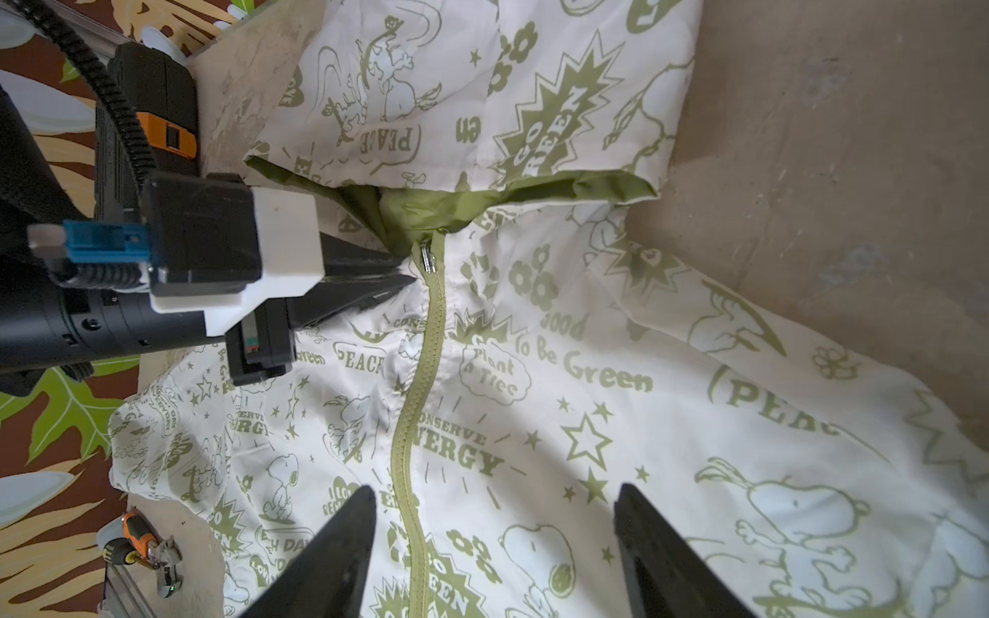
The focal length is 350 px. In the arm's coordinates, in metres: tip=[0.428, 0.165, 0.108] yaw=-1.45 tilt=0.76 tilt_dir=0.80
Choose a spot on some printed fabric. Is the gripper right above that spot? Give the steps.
Printed fabric: at (561, 370)
Where the gripper would land: (583, 439)
Gap right in the picture ~ -0.006 m
Gap up in the picture ~ 0.031 m
Picture right, in the arm's axes = (cos(yaw), sin(yaw)) = (cos(-1.45), sin(-1.45)) = (0.121, -0.993)
Picture up, in the arm's axes = (-sin(yaw), cos(yaw)) = (0.993, 0.121)
Move = gap right * picture right + gap up * picture up = -0.006 * (0.121, -0.993) + 0.031 * (0.993, 0.121) = (0.030, 0.010) m
New position = tip + move = (0.428, 0.165) + (0.030, 0.010) = (0.458, 0.175) m
Distance to move = sqrt(0.030**2 + 0.010**2) = 0.032 m
Lined up (within 0.02 m)? 0.032 >= 0.02, so no
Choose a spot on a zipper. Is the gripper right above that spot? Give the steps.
Zipper: at (430, 267)
Where the gripper would land: (583, 439)
Gap right in the picture ~ -0.090 m
Gap up in the picture ~ 0.087 m
Picture right, in the arm's axes = (cos(yaw), sin(yaw)) = (cos(-1.45), sin(-1.45)) = (0.121, -0.993)
Picture up, in the arm's axes = (-sin(yaw), cos(yaw)) = (0.993, 0.121)
Move = gap right * picture right + gap up * picture up = -0.090 * (0.121, -0.993) + 0.087 * (0.993, 0.121) = (0.076, 0.100) m
New position = tip + move = (0.428, 0.165) + (0.076, 0.100) = (0.504, 0.265) m
Distance to move = sqrt(0.076**2 + 0.100**2) = 0.126 m
Lined up (within 0.02 m)? 0.126 >= 0.02, so no
